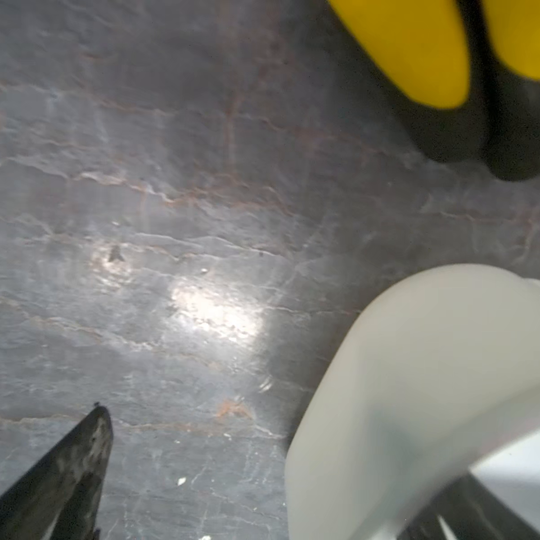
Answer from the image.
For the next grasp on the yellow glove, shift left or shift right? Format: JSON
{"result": "right"}
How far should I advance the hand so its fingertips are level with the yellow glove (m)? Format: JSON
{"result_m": 0.019}
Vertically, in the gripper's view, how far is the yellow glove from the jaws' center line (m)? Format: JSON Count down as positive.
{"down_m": -0.094}
